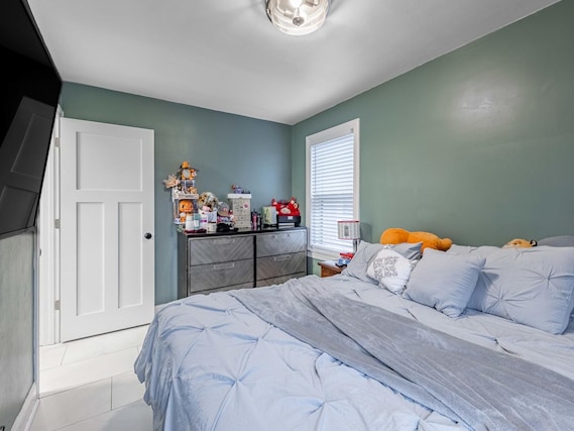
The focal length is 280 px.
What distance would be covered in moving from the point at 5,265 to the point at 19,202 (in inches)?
18.3

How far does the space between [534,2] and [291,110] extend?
2395 mm

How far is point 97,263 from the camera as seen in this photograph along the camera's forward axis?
2.83 meters

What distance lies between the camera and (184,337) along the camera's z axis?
4.15 ft

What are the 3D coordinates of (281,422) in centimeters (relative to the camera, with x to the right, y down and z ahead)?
(-1, 57, 76)

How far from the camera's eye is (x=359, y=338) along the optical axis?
1222 mm

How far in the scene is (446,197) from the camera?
240cm

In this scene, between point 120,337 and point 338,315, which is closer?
point 338,315

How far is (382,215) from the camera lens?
295 cm

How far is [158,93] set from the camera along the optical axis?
3072mm

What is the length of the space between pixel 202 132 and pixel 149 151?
728 millimetres

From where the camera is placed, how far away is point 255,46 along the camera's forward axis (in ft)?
7.22

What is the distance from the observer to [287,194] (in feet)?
13.9

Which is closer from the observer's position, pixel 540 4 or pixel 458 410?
pixel 458 410

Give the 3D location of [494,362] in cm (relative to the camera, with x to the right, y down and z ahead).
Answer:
(77, 55, 104)

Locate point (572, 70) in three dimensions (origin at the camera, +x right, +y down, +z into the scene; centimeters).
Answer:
(177, -90, 175)

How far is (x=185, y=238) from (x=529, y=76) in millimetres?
3211

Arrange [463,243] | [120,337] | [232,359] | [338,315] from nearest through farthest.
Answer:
[232,359], [338,315], [463,243], [120,337]

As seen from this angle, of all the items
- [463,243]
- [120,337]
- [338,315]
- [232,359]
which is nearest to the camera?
[232,359]

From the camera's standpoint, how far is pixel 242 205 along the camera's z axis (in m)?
3.60

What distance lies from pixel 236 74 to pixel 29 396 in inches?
113

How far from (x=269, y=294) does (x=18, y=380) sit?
149 cm

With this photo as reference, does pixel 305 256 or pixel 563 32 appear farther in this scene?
pixel 305 256
